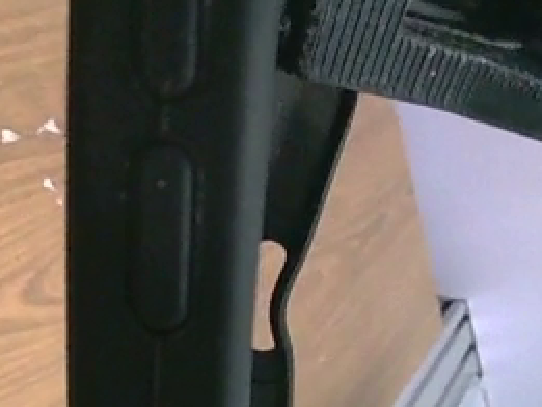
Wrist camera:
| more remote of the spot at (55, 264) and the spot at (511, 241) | the spot at (511, 241) |
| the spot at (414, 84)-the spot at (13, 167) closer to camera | the spot at (414, 84) |
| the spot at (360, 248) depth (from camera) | 23 in |
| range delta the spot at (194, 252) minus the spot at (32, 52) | -10 in |
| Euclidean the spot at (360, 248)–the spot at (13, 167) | 13 in |
